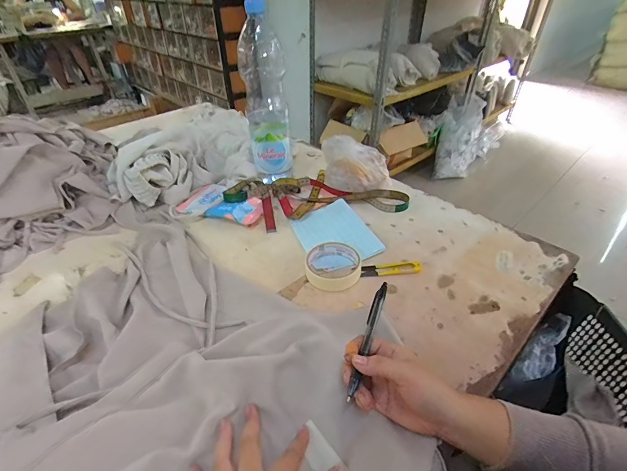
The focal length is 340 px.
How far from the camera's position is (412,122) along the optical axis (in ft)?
5.969

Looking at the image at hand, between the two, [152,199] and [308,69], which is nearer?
[152,199]

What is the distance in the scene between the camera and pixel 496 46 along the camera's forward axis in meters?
2.157

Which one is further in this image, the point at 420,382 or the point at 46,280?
the point at 46,280

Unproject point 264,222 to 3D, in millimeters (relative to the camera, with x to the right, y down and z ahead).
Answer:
(-91, -24, 625)

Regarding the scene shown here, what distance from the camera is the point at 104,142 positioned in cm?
84.3

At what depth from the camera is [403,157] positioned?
1883 mm

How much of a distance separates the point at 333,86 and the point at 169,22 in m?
1.436

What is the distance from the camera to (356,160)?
644 millimetres

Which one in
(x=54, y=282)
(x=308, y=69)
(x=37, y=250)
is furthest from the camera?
(x=308, y=69)

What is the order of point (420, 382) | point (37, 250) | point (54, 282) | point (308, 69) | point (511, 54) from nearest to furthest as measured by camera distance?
1. point (420, 382)
2. point (54, 282)
3. point (37, 250)
4. point (308, 69)
5. point (511, 54)

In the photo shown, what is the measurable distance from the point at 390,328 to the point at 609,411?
2.990 feet

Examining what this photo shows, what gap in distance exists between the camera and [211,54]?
2.133m

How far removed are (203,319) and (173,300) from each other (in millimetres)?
64

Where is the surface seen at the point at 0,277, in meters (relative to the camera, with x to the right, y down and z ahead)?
(-0.502, 0.067, 0.539)

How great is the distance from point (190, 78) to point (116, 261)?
93.46 inches

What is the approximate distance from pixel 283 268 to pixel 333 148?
0.896ft

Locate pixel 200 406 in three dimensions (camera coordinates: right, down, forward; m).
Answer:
(-0.118, 0.178, 0.350)

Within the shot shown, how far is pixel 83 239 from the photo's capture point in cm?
60.1

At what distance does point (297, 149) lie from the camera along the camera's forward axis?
0.870 meters

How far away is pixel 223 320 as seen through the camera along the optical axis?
1.486 feet

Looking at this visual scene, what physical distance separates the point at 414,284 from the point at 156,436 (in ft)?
1.213

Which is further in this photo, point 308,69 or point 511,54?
point 511,54
